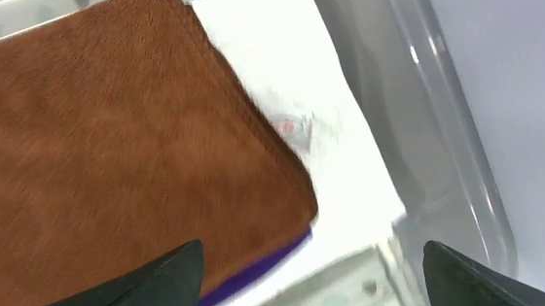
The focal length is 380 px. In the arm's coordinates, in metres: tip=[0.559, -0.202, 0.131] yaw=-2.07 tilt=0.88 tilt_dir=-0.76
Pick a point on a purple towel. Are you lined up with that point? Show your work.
Purple towel: at (255, 272)
Where the gripper would land if lowered vertically: (286, 237)
Gap right in the image: about -0.012 m
Gap up in the image: about -0.022 m
Image right, in the arm's axes = (cos(yaw), sin(yaw)) = (cos(-2.07), sin(-2.07)) = (-0.479, -0.878)
Image up, in the arm's axes = (-sin(yaw), cos(yaw)) = (0.878, -0.479)
Move = gap right * image right + gap up * image up = -0.012 * (-0.479, -0.878) + (-0.022) * (0.878, -0.479) = (-0.014, 0.021) m
New position = tip + move = (0.559, -0.202) + (-0.014, 0.021) = (0.545, -0.181) m
Length of the move = sqrt((-0.014)^2 + 0.021^2) = 0.025 m
Lined up (within 0.02 m)? 0.025 >= 0.02, so no
